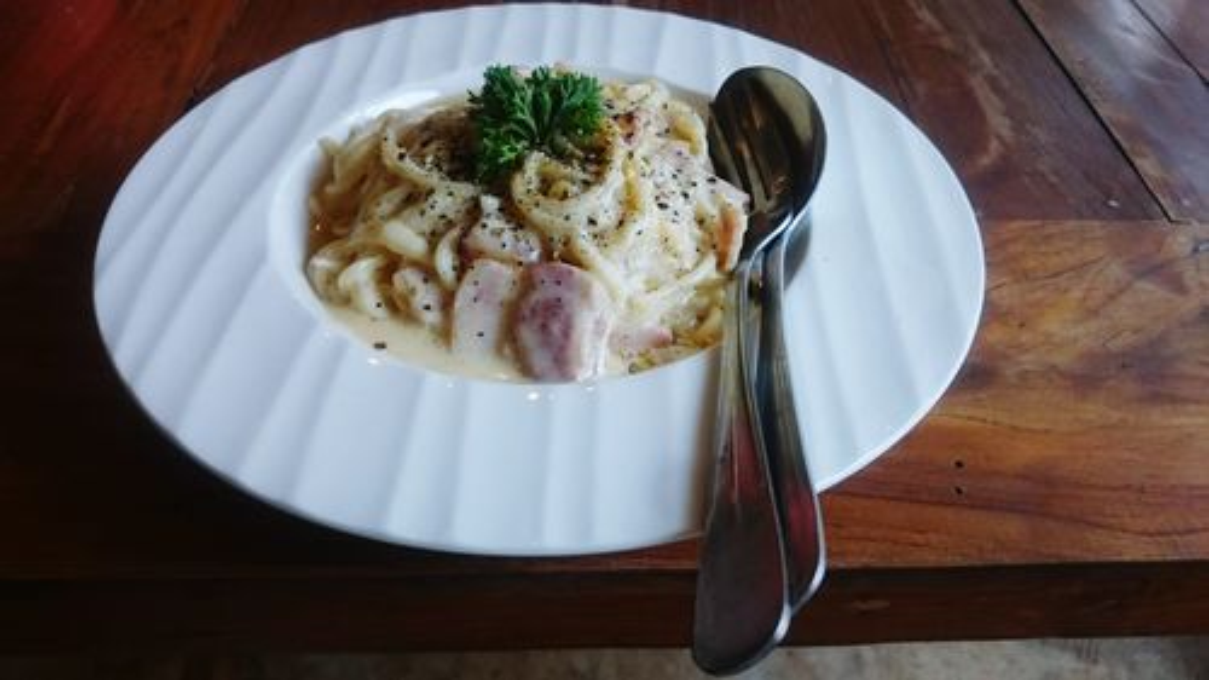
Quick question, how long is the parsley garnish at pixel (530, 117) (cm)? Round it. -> Approx. 4 cm
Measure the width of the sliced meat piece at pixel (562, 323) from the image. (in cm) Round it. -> Approx. 3 cm
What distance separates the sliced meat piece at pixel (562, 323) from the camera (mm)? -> Approx. 529 mm
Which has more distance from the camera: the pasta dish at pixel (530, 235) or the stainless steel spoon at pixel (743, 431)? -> The pasta dish
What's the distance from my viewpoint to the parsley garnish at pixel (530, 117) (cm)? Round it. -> Approx. 57 cm
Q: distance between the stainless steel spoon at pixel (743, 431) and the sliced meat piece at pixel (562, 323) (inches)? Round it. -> Approx. 3 in
